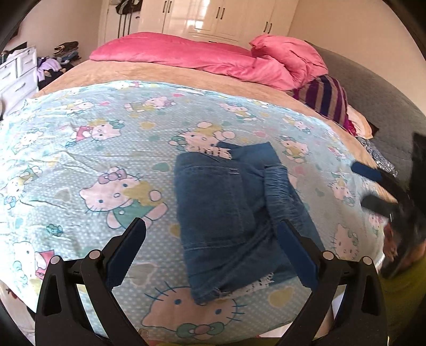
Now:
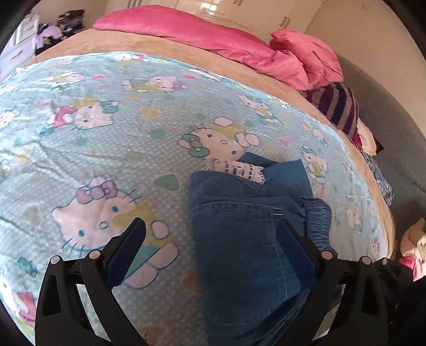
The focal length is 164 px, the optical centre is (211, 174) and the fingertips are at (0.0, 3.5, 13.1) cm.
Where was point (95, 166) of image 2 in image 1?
[110, 162]
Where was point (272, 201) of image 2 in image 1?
[231, 165]
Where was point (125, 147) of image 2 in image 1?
[131, 149]
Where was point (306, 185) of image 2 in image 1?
[274, 160]
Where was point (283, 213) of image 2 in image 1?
[240, 172]
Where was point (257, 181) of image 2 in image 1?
[225, 157]
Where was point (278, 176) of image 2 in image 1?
[246, 155]
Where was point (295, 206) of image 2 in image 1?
[253, 169]
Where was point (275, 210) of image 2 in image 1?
[231, 170]
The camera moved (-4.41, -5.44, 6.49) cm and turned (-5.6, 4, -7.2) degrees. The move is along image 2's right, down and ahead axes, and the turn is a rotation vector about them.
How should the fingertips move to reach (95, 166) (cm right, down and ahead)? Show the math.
In image 1: (110, 162)
Lens distortion: too large to triangulate
Depth by eye ≈ 14.9 cm
Right of the camera ≈ -13.0 cm
Down from the camera ≈ -1.0 cm
Offset = (right, down, depth) - fingertips = (-13.0, -1.0, 14.9) - (0.0, 3.5, 13.1) = (-13.0, -4.5, 1.8) cm
Is that point where the fingertips would close? no
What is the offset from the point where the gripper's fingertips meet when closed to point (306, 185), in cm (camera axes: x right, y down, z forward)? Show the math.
In image 1: (274, 160)
Lens distortion: too large to triangulate
Depth by eye ≈ 21.4 cm
Right of the camera ≈ 14.2 cm
Down from the camera ≈ 1.6 cm
Offset = (right, down, depth) - fingertips = (14.2, 1.6, 21.4) - (0.0, 3.5, 13.1) = (14.2, -1.9, 8.3) cm
Is that point where the fingertips would close? no
